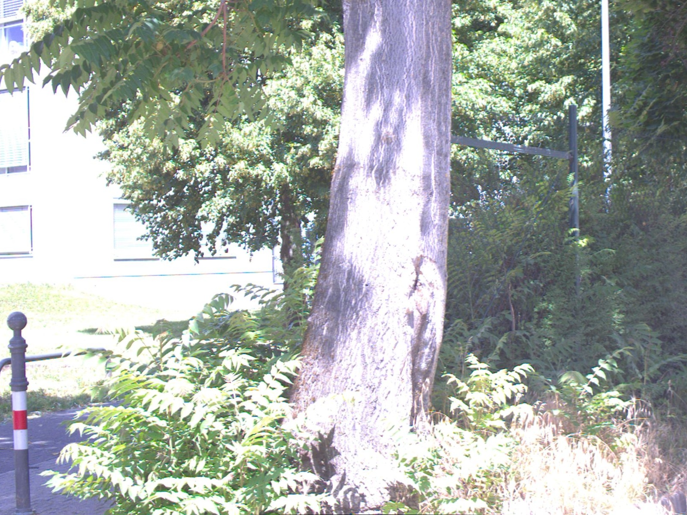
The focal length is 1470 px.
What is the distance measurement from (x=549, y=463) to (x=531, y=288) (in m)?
2.15

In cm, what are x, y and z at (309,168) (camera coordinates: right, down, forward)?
(-48, -127, 2094)

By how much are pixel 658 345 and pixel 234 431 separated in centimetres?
333

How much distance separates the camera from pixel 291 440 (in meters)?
5.80

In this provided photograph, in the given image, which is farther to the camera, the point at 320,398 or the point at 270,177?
the point at 270,177

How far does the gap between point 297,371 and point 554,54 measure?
15.2 m

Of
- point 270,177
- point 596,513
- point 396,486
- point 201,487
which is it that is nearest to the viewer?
point 396,486

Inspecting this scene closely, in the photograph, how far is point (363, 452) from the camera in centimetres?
599

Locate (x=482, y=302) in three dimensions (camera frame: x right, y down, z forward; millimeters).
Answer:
(795, 257, 8381)

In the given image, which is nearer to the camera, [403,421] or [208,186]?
[403,421]

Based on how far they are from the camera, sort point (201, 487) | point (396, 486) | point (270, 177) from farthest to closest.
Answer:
1. point (270, 177)
2. point (201, 487)
3. point (396, 486)

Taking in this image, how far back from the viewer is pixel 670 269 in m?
9.34

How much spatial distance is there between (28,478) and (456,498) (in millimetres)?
4007

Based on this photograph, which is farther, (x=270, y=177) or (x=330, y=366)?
(x=270, y=177)

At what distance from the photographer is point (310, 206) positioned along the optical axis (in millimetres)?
21396

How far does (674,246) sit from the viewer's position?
10.4 metres

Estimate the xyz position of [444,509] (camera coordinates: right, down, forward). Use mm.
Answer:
(402, 994, 5841)

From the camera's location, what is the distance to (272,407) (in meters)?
5.83

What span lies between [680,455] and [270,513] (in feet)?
11.0

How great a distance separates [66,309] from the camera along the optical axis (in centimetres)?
3202

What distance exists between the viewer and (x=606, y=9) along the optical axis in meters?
20.7

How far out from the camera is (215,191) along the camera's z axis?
22.2 meters

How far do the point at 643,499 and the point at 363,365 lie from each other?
1651 millimetres
